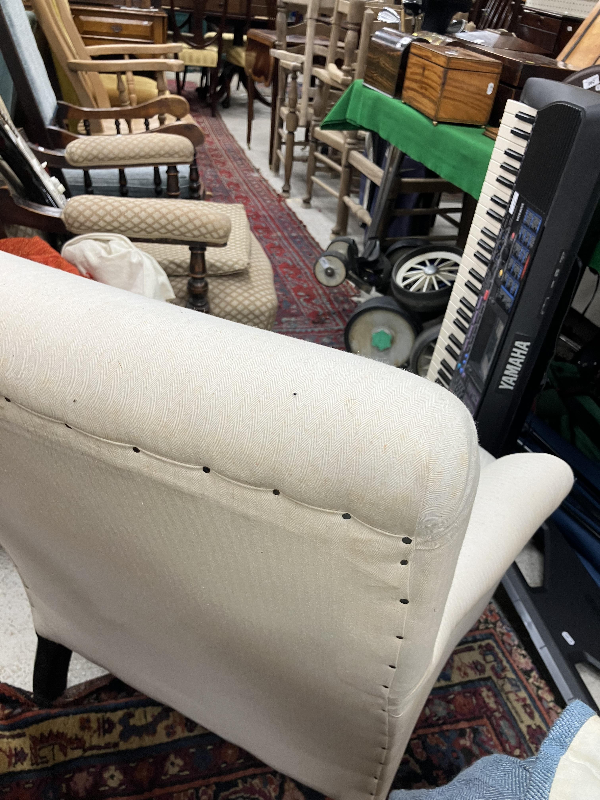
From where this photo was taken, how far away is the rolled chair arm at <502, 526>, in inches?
52.1 in, roughly.
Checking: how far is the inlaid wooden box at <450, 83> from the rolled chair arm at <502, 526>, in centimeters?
About 144.6 cm, straight-line.
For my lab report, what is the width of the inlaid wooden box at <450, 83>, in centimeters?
It measures about 27.4 cm.
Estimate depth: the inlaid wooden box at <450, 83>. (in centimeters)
221.5 cm, roughly.
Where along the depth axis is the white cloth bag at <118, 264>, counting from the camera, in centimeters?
Somewhere near 188.9 cm.
